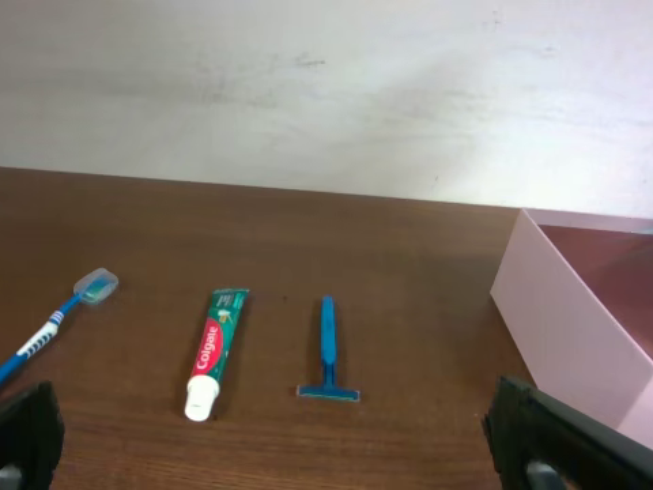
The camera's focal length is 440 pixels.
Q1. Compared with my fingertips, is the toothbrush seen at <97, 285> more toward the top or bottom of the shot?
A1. Top.

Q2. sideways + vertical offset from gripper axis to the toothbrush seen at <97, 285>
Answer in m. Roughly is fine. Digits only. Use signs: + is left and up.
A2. +0.16, -0.13

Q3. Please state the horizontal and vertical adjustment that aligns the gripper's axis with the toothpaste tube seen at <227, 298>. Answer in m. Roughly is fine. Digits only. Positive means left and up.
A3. +0.04, -0.14

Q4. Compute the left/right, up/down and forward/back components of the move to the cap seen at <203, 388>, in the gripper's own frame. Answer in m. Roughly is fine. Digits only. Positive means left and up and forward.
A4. +0.05, -0.14, +0.15

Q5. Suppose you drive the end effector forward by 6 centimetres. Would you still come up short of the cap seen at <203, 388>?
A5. Yes.

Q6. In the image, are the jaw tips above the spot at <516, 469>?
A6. Yes.

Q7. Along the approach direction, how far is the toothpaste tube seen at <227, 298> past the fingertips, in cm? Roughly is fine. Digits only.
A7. 25

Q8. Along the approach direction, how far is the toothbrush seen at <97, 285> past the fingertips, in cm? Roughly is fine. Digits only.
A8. 26

